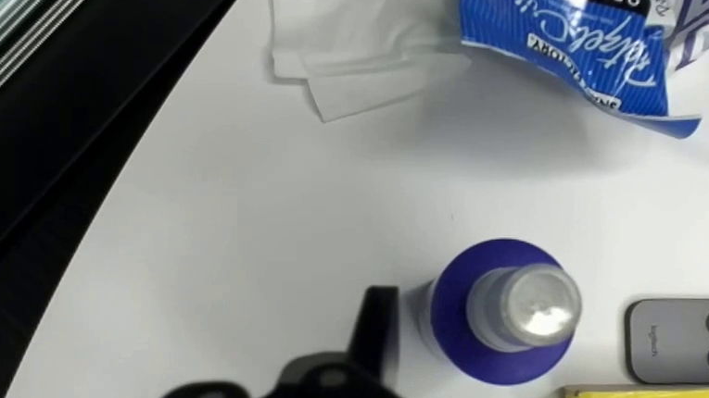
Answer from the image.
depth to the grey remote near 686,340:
344 millimeters
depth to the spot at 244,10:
393 millimeters
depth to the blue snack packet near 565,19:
310 millimeters
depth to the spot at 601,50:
307 millimeters
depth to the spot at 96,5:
394 millimeters
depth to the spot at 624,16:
303 millimeters
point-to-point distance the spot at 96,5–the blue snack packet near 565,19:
249 millimeters
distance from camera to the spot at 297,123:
381 millimeters
